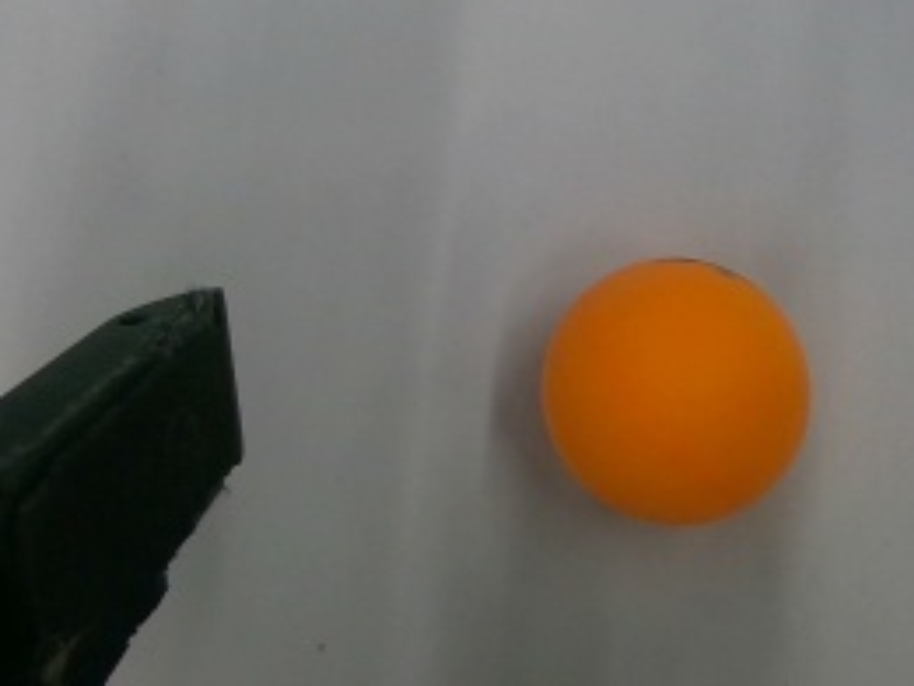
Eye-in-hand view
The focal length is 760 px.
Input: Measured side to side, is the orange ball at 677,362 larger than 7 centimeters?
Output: no
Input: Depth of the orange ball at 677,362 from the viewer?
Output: 10.3 centimeters
